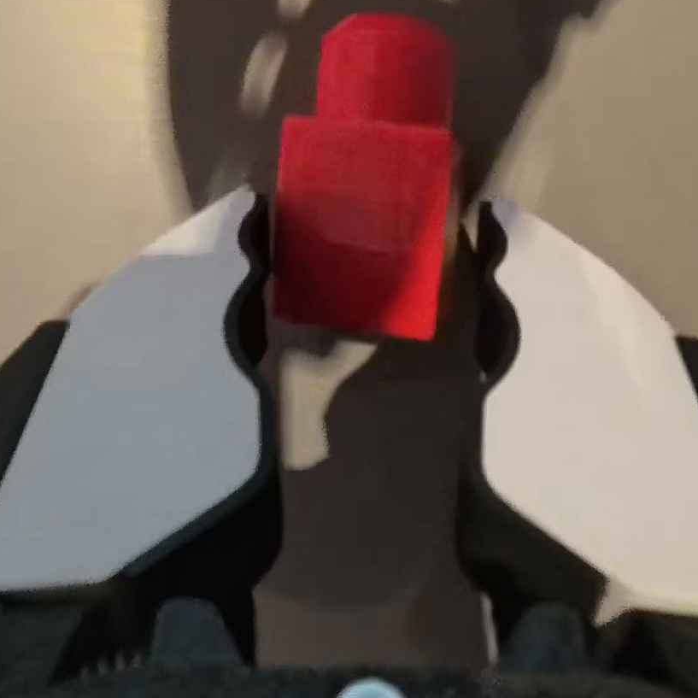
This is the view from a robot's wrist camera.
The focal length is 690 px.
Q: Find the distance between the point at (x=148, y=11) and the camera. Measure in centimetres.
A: I'd say 13.6 centimetres.
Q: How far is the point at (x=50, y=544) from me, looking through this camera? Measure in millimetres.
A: 70 millimetres or so.
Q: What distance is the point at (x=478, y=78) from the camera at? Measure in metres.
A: It's about 0.154 metres away.
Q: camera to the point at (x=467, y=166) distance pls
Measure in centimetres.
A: 15.9 centimetres.
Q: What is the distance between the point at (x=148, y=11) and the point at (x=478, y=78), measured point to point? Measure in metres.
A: Roughly 0.075 metres in a straight line.
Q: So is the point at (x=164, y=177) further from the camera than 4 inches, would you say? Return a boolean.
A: True
